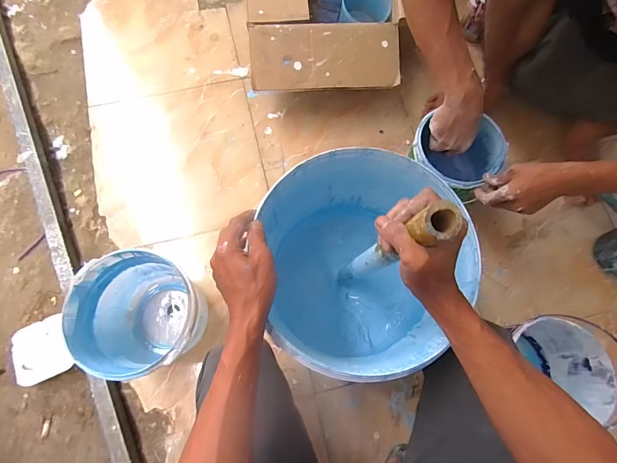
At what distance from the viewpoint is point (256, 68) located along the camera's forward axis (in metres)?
0.829

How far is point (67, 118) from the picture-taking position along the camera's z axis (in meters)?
0.930

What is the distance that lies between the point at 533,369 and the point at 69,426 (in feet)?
2.772

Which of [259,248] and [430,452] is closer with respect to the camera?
[259,248]

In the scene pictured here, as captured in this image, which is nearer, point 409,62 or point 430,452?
point 430,452

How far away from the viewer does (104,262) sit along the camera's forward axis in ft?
2.094

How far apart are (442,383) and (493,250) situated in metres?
0.424

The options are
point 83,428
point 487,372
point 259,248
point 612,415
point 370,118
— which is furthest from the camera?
point 370,118

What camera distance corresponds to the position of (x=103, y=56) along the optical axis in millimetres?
973

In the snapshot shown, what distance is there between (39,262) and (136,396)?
14.77 inches

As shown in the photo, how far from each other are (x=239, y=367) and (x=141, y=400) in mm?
503

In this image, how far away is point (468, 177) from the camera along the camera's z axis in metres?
0.831

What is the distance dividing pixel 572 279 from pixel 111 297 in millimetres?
1014

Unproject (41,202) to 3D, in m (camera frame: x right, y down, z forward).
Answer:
(-0.591, -0.065, 0.812)

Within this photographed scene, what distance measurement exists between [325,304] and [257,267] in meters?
0.297

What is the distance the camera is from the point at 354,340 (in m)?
0.663

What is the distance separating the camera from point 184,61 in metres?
0.972

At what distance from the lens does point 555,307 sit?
80.2cm

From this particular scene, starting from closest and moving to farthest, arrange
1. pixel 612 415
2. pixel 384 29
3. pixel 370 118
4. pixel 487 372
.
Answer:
pixel 487 372 < pixel 612 415 < pixel 384 29 < pixel 370 118

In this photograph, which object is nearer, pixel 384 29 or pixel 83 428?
pixel 83 428

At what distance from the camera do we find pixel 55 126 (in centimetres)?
93.0

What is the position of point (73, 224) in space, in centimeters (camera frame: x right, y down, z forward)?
(-54.3, -1.5, 84.5)

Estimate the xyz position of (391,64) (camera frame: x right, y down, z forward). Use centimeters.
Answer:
(19.6, -39.2, 82.9)
